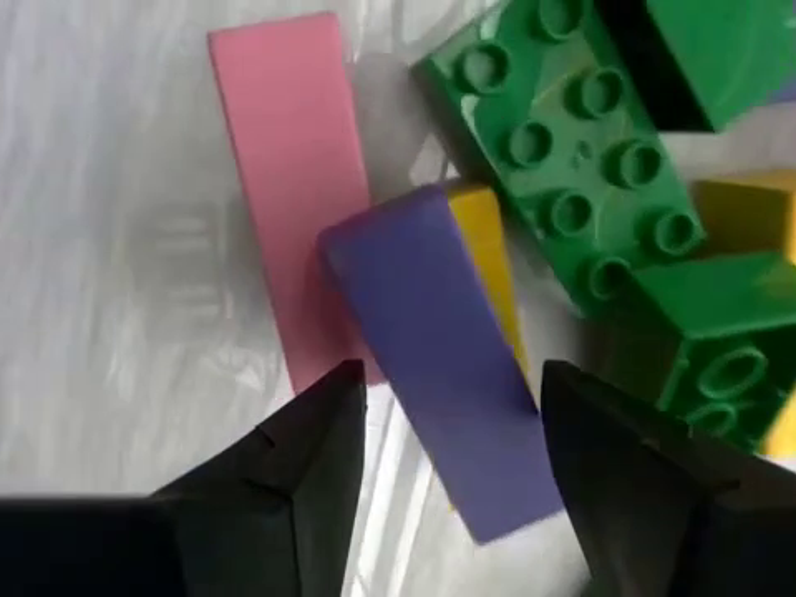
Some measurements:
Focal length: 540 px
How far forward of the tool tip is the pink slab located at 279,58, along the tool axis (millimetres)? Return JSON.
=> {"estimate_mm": 13}
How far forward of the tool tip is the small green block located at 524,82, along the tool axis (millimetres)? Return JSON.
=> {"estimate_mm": 13}
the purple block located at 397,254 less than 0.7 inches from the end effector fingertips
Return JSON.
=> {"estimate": false}
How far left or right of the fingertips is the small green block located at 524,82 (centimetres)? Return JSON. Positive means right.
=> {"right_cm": 1.4}
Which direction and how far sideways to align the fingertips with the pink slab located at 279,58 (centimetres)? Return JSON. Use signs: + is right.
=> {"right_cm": -3.2}
